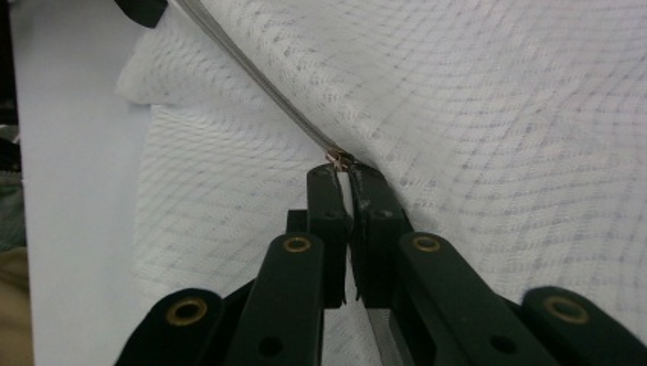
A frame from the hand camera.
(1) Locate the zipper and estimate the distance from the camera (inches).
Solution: (252, 69), 4.8 in
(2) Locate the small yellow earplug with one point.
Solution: I can't find the small yellow earplug in this picture.
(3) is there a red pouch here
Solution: no
